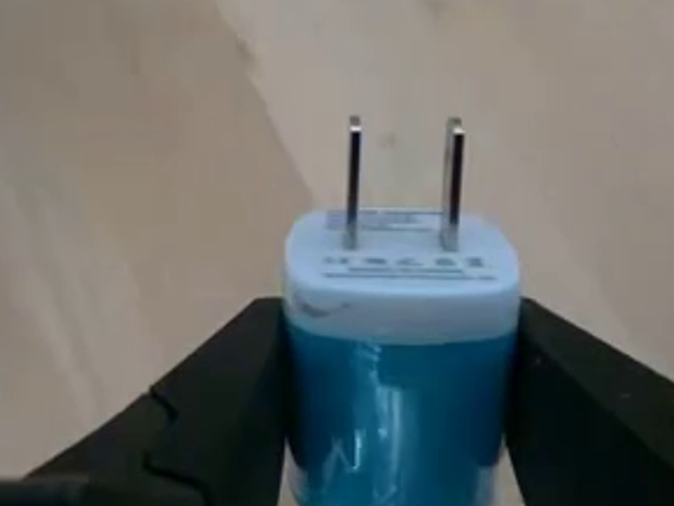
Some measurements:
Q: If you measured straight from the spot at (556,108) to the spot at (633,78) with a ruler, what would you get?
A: 19 millimeters
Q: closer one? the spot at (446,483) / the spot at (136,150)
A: the spot at (446,483)
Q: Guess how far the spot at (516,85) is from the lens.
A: 173 millimeters
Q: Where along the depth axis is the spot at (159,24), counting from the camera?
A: 188 millimeters
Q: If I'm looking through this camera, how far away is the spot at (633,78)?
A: 170 millimeters
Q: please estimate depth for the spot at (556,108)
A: 170 millimeters
